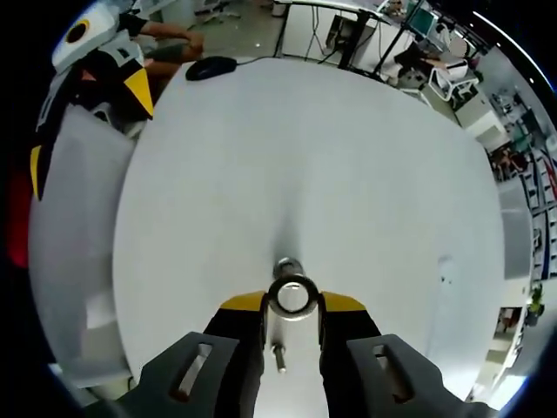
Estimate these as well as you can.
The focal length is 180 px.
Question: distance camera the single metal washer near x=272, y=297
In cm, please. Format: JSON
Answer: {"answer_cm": 11.9}

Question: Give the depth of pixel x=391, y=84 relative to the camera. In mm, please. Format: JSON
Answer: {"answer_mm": 1329}

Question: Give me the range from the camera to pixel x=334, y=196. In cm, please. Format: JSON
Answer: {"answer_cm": 25.0}

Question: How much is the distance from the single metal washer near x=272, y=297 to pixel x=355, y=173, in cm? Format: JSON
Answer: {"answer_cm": 21.9}

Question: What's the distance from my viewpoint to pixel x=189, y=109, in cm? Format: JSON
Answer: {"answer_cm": 25.8}

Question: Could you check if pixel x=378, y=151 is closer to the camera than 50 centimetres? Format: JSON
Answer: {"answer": true}

